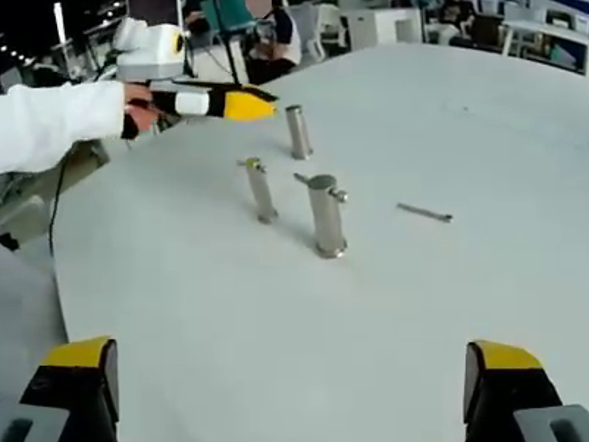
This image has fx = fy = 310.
Query: Work out how far the loose cotter pin at pixel (x=423, y=212) is from the camera's viewpoint. Measure in centimeters.
Result: 26.2
Query: Distance, the loose cotter pin at pixel (x=423, y=212) to the surface at (x=398, y=37) in centimeters?
Result: 376.1
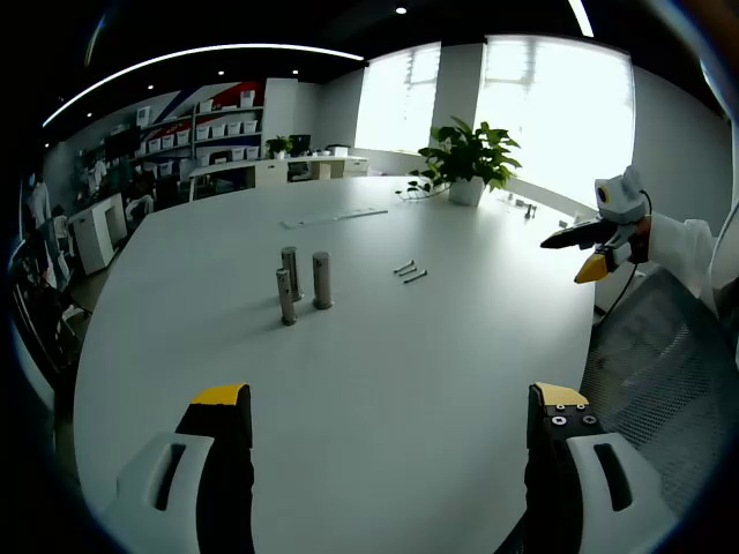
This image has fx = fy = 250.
Query: Work out how far the potted plant at pixel (x=468, y=156) is from the camera's viewpoint. Measure in centimeters.
Result: 79.9
Query: Distance, the surface at (x=400, y=143) to the surface at (x=285, y=119) in centimeters?
Result: 308.6
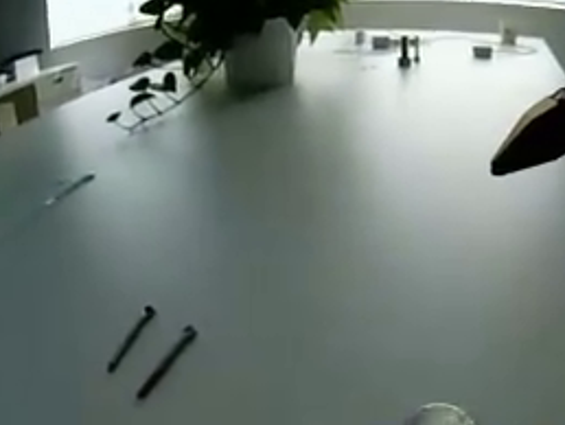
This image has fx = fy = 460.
Query: Work out how far the surface at (x=366, y=75) is from the camera's viewpoint. Measure in centimeters.
Result: 86.6
Query: Distance, the surface at (x=340, y=250) to the surface at (x=366, y=75) in centimeters?
Result: 64.5
